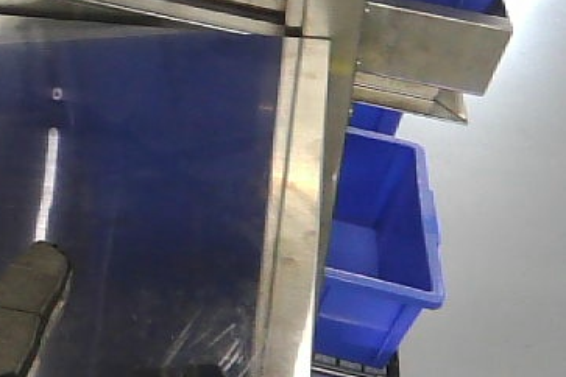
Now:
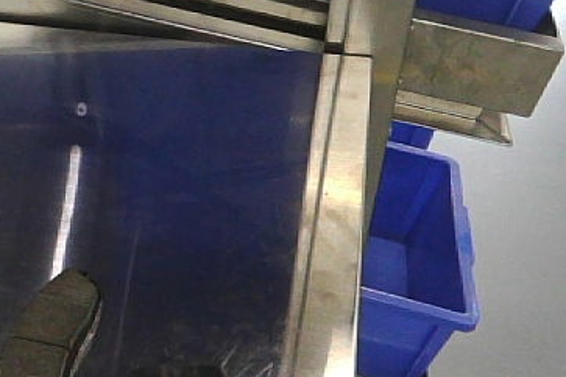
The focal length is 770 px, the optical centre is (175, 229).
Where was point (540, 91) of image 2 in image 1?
[492, 69]
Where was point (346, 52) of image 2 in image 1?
[305, 34]
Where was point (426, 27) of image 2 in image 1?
[381, 10]
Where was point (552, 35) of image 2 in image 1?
[502, 15]
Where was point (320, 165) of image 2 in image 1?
[283, 143]
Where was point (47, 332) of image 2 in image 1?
[19, 300]
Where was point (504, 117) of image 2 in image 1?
[459, 97]
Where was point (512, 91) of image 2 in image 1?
[465, 70]
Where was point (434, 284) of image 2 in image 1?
[402, 265]
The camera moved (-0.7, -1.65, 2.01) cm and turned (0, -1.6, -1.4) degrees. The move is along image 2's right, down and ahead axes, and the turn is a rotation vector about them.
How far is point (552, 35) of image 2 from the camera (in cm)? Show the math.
Match in image 1: (502, 15)
Lens distortion: small
Corrected for the turn = (502, 15) rotated by (0, 1.6, 1.4) degrees = (533, 21)
Parallax in x = 533 - 552 = -19 px
Pixels from centre = 533 - 175 = 358 px
Depth = (focal length * move right - pixels from centre * move ahead) / parallax = (770 * (-0.7) - 358 * 2.01) / (-19) = (-539 - 719.58) / (-19) = -1258.58 / (-19) = 66.2 cm
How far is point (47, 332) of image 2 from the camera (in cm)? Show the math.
Match in image 1: (19, 300)
Lens distortion: small
Corrected for the turn = (19, 300) rotated by (0, 1.6, 1.4) degrees = (40, 296)
Parallax in y = 296 - 332 = -36 px
Pixels from centre = 296 - 229 = 67 px
Depth = (focal length * move down - pixels from centre * move ahead) / parallax = (770 * (-1.65) - 67 * 2.01) / (-36) = (-1270.5 - 134.67) / (-36) = -1405.17 / (-36) = 39.0 cm
